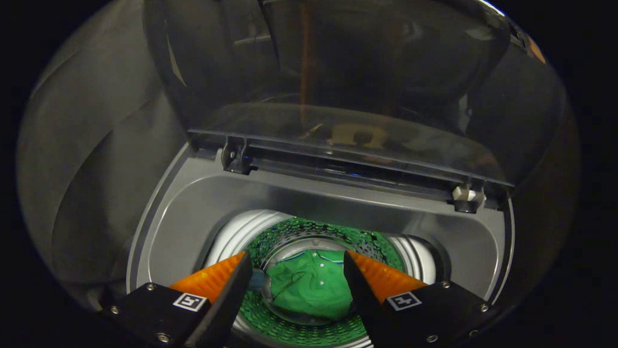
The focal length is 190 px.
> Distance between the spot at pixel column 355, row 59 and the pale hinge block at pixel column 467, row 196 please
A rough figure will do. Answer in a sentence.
Measured in 3D, the distance from the spot at pixel column 355, row 59 to the pale hinge block at pixel column 467, row 196 is 18cm.
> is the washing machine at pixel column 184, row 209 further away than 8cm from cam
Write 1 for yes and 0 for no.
1
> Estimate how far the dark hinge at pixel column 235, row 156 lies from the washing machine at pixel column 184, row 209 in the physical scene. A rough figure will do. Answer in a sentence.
The actual distance between the washing machine at pixel column 184, row 209 and the dark hinge at pixel column 235, row 156 is close to 9cm.
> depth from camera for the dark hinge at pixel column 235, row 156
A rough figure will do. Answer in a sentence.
The dark hinge at pixel column 235, row 156 has a depth from the camera of 20cm.
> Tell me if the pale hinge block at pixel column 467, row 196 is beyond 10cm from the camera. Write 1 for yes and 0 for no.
1
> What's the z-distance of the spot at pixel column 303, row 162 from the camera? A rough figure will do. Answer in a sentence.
The z-distance from the camera to the spot at pixel column 303, row 162 is 19cm.
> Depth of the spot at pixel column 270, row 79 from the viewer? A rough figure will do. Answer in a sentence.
From where the picture was taken, the spot at pixel column 270, row 79 is about 14cm away.
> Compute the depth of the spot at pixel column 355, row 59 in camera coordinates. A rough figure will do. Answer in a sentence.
From the viewpoint of this photo, the spot at pixel column 355, row 59 is 11cm away.
